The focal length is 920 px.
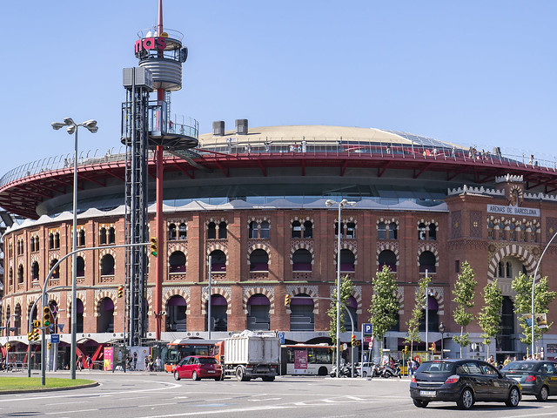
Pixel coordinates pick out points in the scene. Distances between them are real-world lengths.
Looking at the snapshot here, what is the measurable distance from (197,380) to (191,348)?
19.0 meters

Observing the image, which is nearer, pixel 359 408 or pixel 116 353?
pixel 359 408

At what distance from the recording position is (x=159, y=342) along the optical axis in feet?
257

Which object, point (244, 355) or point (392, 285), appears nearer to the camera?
point (244, 355)

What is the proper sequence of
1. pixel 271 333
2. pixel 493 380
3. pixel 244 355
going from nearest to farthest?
1. pixel 493 380
2. pixel 244 355
3. pixel 271 333

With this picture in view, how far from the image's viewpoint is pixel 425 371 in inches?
1209

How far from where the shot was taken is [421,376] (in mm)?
30328

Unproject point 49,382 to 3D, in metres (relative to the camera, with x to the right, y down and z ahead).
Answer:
(-11.14, 8.44, 44.75)

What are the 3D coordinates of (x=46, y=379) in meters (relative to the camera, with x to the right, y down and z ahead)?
(-12.10, 8.88, 48.06)

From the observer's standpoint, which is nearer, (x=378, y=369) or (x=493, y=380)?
(x=493, y=380)

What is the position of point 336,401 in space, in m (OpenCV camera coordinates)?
(2.03, 6.75, 32.38)

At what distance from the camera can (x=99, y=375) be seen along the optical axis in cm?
6512

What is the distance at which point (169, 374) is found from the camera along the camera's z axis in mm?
68938

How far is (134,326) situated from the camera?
77.4 m

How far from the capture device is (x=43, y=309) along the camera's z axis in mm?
45625

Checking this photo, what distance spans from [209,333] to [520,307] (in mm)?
26324

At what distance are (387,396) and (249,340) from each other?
64.9 feet

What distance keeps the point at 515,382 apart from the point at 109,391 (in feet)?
59.4

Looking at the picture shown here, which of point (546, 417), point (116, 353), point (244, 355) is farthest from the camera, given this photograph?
point (116, 353)

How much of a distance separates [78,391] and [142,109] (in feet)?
140

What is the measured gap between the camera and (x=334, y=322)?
260 ft

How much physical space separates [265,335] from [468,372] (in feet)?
90.1

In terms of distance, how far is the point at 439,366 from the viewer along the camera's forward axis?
30.5 meters
